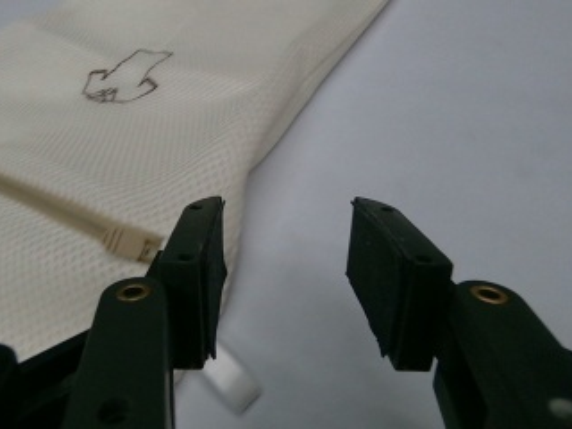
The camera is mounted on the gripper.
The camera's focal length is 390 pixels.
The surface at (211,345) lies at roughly 8 centimetres from the camera.
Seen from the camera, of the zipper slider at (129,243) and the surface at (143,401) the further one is the zipper slider at (129,243).
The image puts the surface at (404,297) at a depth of 8 centimetres.
